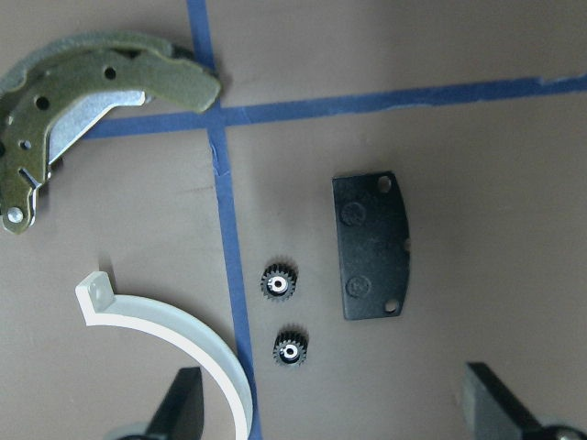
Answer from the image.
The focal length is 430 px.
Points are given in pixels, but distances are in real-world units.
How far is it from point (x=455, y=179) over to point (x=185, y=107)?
Roughly 155 mm.
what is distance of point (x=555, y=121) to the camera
Roughly 230 mm.
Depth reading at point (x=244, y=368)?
Roughly 287 mm.
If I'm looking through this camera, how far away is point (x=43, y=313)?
Roughly 284 mm.
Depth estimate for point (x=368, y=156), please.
Roughly 242 mm.
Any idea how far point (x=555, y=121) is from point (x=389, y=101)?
Roughly 91 mm.
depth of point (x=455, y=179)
Roughly 242 mm.
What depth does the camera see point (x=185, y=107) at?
Roughly 226 mm.
